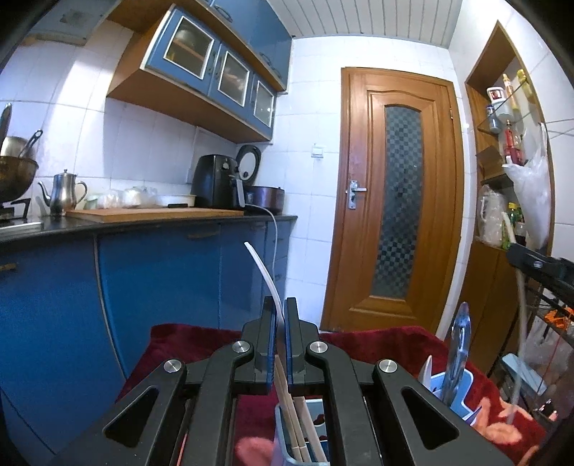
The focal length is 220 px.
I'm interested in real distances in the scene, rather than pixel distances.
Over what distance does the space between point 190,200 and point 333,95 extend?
3.945ft

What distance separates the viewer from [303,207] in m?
1.466

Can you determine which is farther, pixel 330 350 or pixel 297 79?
pixel 297 79

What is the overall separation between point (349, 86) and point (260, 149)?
816 millimetres

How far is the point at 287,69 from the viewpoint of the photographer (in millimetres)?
1308

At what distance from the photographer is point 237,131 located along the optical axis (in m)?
1.268

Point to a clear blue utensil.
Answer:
[459,344]

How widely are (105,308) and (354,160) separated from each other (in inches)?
56.26

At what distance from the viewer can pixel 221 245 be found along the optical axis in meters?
0.800

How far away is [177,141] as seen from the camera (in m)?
1.045

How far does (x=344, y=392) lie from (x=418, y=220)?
1429 mm

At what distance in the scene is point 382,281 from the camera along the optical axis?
1.324 meters

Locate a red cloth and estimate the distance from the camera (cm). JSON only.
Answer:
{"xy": [377, 344], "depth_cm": 37.4}

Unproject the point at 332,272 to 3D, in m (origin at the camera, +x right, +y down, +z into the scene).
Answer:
(0.327, 0.182, 1.429)

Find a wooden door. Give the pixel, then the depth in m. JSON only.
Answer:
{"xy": [395, 201], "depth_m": 1.235}

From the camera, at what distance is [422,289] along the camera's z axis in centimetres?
122.4

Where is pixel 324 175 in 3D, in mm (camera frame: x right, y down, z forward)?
(277, -462, 1388)

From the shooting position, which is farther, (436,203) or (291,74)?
(291,74)

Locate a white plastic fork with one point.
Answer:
[264, 276]

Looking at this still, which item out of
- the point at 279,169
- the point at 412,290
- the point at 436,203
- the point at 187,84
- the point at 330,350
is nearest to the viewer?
the point at 330,350

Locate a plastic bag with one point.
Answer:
(531, 194)

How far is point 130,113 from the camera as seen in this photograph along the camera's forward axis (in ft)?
2.354

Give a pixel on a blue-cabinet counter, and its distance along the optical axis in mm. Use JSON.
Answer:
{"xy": [161, 263], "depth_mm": 538}
